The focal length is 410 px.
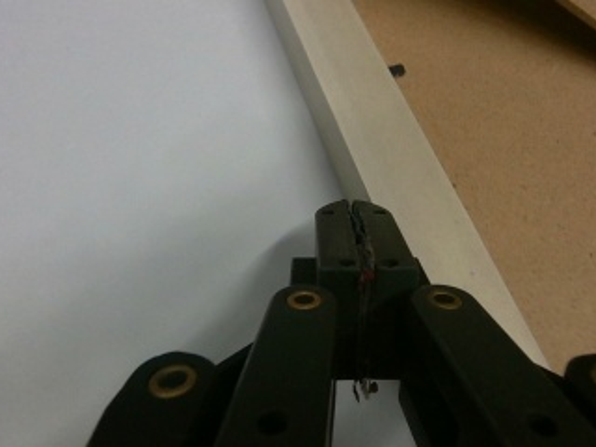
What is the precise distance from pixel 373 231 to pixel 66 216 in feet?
0.322

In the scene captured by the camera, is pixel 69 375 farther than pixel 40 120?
No

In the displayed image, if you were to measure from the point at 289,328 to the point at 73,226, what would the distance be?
9.4 cm

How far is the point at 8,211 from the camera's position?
0.421ft

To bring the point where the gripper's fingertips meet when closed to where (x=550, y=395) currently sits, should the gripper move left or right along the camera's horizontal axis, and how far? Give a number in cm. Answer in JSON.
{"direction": "right", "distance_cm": 1.8}

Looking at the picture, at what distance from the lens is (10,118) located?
144 millimetres

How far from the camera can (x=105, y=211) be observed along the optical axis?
13.1 centimetres

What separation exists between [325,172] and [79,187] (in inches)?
3.16

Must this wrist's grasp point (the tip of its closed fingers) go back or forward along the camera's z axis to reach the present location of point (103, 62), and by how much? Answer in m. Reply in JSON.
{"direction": "forward", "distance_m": 0.044}

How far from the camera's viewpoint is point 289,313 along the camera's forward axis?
6.9 centimetres

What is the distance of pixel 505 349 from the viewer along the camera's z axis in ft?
0.194

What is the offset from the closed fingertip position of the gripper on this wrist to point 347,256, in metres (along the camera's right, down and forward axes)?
(-0.004, -0.001, -0.032)

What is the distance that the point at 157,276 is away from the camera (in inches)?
4.83

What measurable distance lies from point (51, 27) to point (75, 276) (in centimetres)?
10.9

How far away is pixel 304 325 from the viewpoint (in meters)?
0.066

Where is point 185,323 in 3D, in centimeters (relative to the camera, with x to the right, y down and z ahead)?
(-2.7, 2.4, 9.8)

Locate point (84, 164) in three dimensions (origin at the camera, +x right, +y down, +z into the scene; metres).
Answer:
(-0.071, -0.020, 0.138)

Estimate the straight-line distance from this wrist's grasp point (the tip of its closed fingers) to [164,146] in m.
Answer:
0.069

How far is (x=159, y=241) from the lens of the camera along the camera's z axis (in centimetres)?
12.7

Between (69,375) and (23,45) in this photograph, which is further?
(23,45)

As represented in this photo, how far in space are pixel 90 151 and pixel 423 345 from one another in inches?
4.96

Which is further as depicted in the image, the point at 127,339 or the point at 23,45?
the point at 23,45

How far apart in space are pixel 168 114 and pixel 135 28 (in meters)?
0.053

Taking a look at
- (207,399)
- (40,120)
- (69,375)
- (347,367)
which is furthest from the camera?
(40,120)

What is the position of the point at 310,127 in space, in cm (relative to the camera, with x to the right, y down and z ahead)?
(0.4, -3.2, 13.6)

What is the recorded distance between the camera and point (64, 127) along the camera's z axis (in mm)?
143

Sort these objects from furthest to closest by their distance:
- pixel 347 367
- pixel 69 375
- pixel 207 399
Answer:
pixel 69 375
pixel 347 367
pixel 207 399
